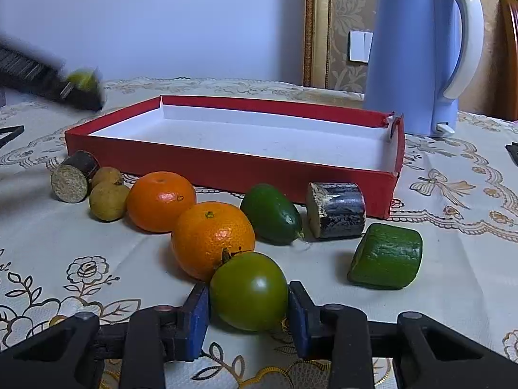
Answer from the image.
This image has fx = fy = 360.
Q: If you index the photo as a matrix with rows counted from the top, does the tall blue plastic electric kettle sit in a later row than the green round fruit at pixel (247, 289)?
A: no
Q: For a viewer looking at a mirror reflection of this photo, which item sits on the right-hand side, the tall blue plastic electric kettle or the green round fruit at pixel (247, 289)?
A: the green round fruit
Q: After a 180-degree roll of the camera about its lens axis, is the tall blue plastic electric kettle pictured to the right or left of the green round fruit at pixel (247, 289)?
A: left
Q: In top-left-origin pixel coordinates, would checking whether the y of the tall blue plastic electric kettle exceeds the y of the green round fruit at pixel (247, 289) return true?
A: no
